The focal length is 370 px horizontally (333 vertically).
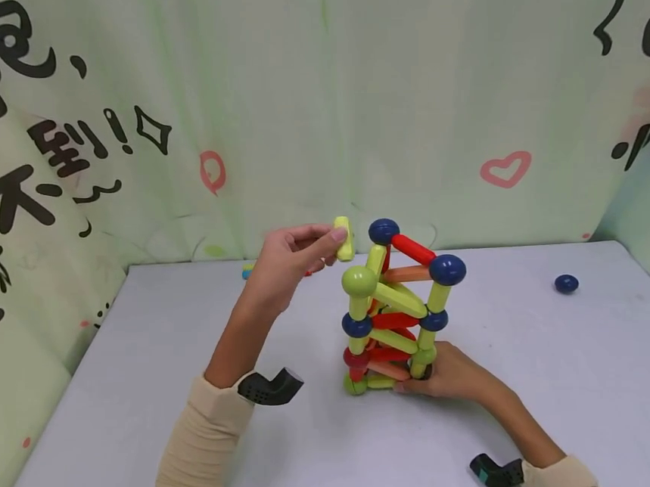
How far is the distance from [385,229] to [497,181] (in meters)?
0.360

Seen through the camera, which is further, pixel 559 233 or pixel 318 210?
pixel 559 233

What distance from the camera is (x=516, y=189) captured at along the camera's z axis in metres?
0.680

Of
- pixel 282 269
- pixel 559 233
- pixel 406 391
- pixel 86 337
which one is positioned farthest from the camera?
pixel 559 233

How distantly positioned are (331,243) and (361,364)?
210mm

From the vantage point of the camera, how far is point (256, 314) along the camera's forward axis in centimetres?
35.8

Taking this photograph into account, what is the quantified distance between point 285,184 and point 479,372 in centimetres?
43.4

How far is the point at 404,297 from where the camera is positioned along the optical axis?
0.391 meters

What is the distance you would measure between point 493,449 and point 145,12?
761mm

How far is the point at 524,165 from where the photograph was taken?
649 millimetres

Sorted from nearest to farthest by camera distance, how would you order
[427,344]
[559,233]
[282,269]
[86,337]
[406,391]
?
[282,269], [427,344], [406,391], [86,337], [559,233]

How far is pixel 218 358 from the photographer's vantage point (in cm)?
36.6

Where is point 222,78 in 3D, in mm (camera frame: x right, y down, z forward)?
(-152, -273, 538)

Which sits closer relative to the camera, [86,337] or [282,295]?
[282,295]

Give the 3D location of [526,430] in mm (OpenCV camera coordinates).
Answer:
(227, 234, 431)

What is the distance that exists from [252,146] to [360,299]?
36.4 centimetres

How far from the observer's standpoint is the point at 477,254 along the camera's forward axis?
76.7cm

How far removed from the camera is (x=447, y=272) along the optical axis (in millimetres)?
368

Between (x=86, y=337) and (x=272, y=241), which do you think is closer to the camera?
(x=272, y=241)

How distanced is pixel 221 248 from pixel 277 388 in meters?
0.432

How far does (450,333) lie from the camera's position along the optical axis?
619 mm

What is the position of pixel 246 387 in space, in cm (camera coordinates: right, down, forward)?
(-8.0, 16.3, 37.3)

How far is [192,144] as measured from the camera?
589mm
